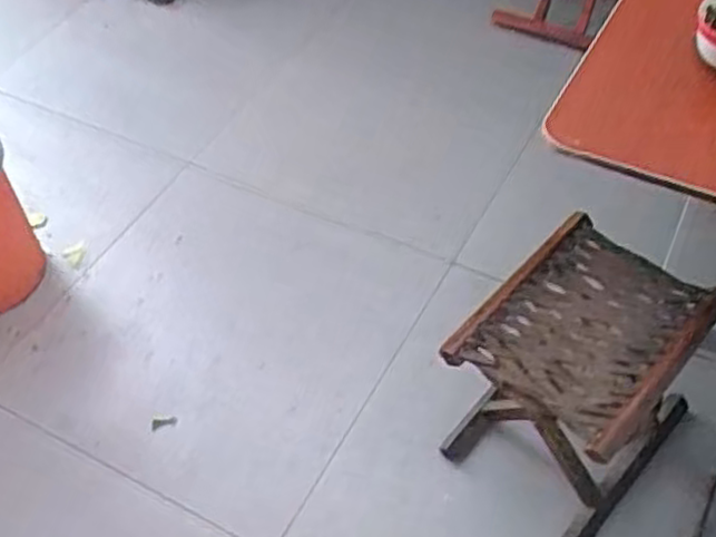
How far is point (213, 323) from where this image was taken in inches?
58.19

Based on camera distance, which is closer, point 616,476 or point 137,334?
point 616,476

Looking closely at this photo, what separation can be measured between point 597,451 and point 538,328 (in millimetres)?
174

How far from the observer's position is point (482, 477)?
119.9 centimetres

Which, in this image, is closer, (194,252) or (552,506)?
(552,506)

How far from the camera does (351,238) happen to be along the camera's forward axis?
5.003ft

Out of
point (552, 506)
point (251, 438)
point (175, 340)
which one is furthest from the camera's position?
point (175, 340)

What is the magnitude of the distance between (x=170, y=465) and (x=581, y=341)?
639 mm

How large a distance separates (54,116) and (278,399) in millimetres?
841

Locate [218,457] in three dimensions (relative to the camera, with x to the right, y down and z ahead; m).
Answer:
(-0.210, 0.285, 1.263)

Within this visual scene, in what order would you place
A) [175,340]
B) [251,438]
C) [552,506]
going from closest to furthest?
[552,506] < [251,438] < [175,340]

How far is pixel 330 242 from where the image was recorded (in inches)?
59.83

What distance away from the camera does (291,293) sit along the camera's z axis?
1482mm

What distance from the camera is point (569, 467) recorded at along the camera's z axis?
1172 mm

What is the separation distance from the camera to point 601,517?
3.684ft

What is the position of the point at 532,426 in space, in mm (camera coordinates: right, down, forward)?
(256, 231, 1207)

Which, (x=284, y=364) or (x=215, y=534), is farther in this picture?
(x=284, y=364)

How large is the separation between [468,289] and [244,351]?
0.40 m

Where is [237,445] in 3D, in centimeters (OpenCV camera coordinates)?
(-18.3, 26.8, 127.1)

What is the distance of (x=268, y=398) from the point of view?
131.8cm

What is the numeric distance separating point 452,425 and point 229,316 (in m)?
0.47

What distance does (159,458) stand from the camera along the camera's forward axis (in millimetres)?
1264

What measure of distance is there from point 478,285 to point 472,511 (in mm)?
417
